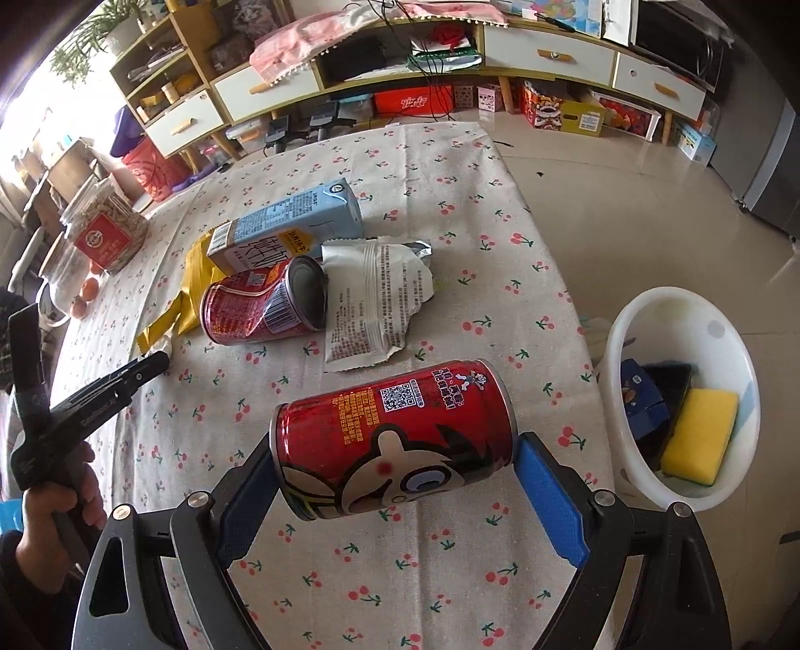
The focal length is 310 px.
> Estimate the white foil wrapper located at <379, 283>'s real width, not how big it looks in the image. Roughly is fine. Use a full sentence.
The physical width of the white foil wrapper located at <379, 283> comes out to 61 mm.
